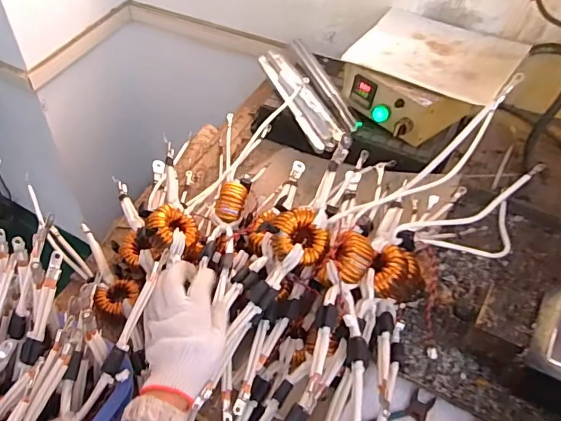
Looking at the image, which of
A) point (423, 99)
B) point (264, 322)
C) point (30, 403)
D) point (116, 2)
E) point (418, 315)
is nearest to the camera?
point (30, 403)

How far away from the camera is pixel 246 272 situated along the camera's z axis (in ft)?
2.018

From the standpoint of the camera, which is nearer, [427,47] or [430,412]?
[430,412]

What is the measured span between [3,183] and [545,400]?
157.3 centimetres

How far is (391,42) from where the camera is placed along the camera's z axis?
93.0 centimetres

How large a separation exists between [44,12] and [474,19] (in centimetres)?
91.2

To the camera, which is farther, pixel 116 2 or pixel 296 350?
pixel 116 2

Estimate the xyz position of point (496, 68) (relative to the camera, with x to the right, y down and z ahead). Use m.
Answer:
(0.341, -0.222, 0.892)

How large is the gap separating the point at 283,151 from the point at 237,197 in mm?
257

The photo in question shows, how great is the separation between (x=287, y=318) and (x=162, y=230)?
0.218m

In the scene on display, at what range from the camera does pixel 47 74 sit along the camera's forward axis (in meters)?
1.092

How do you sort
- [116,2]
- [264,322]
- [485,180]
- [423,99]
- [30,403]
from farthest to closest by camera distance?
[116,2]
[485,180]
[423,99]
[264,322]
[30,403]

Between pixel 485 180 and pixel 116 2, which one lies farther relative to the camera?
pixel 116 2

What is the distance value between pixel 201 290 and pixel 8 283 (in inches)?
9.70

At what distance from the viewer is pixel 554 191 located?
93.7cm

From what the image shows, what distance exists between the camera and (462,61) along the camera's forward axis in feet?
2.969

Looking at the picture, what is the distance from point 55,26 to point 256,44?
19.70 inches

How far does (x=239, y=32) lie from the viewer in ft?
3.907

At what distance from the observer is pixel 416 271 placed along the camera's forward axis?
2.217ft

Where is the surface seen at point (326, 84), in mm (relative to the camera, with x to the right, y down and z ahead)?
(77, -240, 988)

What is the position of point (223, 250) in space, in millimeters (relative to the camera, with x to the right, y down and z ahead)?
(-89, 62, 655)

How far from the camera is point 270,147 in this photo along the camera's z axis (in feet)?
3.178

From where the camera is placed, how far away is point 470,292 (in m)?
0.742
